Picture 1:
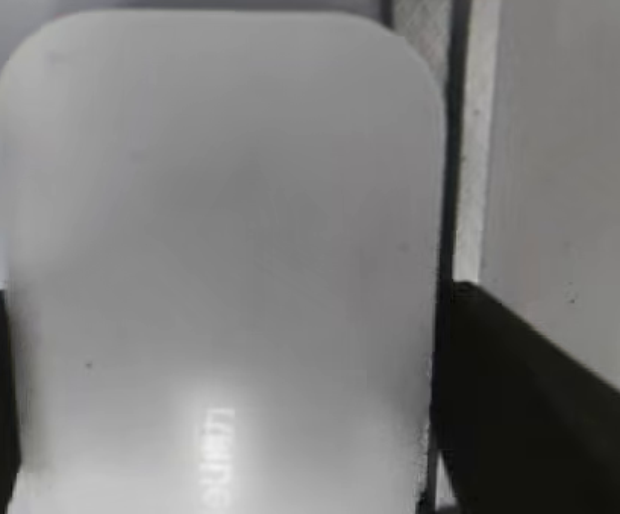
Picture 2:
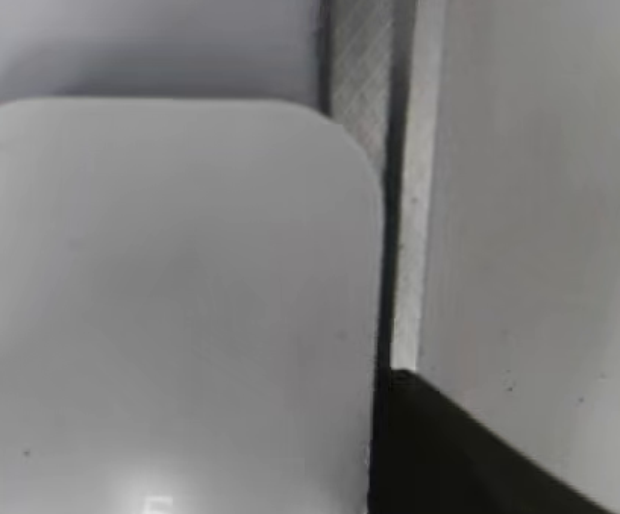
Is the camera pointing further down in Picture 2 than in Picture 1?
no
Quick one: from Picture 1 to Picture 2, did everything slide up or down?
down
